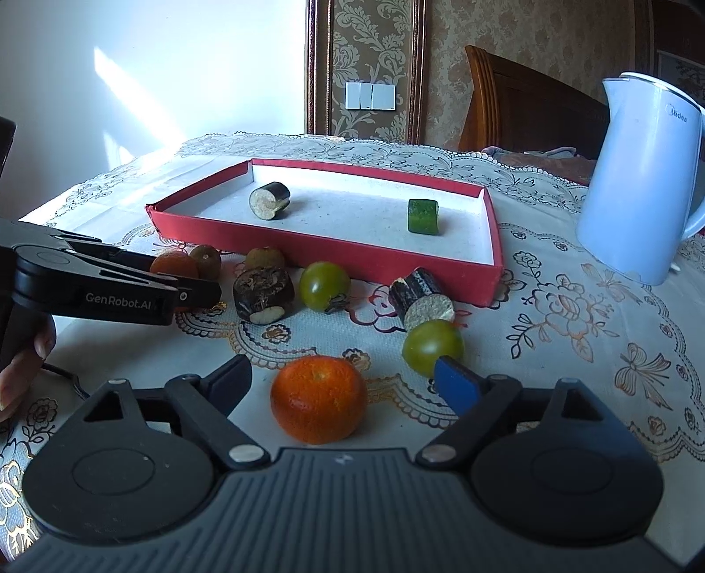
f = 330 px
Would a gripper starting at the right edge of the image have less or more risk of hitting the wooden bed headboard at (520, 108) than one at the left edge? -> more
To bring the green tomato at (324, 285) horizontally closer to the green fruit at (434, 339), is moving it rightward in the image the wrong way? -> no
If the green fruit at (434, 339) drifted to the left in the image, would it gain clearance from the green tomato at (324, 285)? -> no
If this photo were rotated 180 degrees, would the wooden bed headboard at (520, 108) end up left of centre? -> yes
